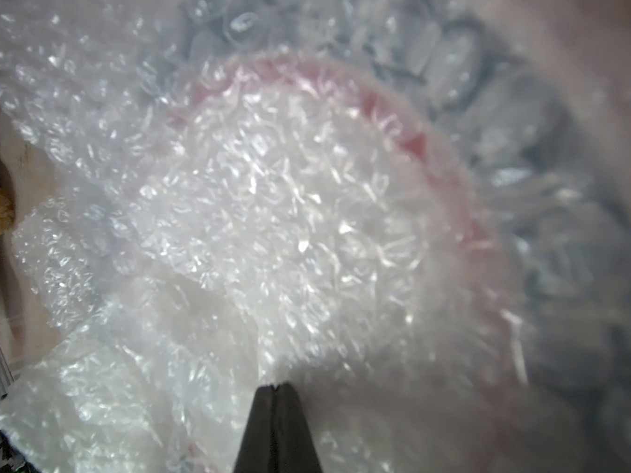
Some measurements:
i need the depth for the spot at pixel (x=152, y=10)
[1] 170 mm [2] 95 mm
[2]
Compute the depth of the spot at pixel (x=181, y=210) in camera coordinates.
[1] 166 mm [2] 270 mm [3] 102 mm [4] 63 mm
[3]
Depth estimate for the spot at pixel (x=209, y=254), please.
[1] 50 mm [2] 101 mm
[2]
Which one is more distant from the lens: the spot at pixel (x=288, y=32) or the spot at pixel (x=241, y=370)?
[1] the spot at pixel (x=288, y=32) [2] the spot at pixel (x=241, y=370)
[2]
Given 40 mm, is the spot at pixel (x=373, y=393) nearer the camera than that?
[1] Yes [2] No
[2]
